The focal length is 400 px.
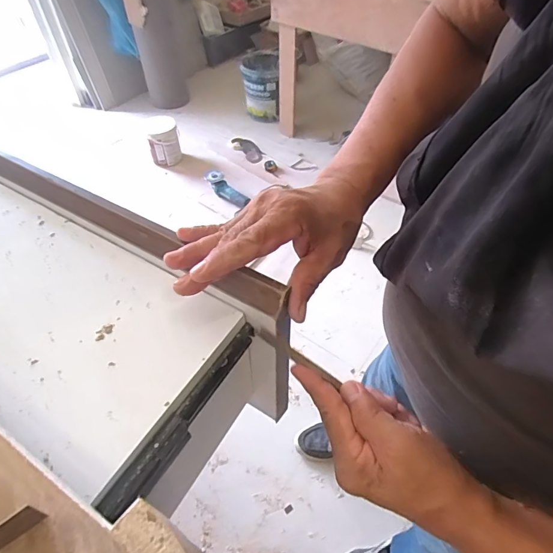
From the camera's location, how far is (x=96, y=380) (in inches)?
11.26

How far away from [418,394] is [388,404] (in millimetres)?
29

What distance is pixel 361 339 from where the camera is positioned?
1384mm

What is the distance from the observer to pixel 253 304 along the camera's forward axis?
31.0 cm

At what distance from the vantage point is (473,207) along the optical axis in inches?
7.76

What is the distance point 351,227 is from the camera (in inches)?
12.58

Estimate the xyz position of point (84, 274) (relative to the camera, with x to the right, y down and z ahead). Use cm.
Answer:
(-16.8, -0.3, 35.0)

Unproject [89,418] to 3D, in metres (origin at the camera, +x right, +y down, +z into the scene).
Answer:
(-0.124, 0.093, 0.270)

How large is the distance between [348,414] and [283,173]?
1.82m

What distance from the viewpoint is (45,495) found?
21.1 centimetres

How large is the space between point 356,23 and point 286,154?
2.332 ft

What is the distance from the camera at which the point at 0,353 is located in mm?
299

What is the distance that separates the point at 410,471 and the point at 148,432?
173mm

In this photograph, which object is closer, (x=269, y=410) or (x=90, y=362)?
(x=90, y=362)

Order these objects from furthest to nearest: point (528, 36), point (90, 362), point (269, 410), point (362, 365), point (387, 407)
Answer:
point (362, 365) → point (269, 410) → point (387, 407) → point (90, 362) → point (528, 36)

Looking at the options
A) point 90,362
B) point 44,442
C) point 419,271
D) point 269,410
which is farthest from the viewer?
point 269,410

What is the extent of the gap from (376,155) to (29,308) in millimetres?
321

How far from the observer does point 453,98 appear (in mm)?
350

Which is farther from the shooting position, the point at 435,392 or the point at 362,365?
the point at 362,365

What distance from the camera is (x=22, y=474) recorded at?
0.22 metres

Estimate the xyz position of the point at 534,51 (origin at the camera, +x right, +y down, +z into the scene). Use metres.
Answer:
(0.116, -0.101, 0.172)

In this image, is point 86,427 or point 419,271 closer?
point 419,271

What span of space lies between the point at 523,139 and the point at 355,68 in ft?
8.84
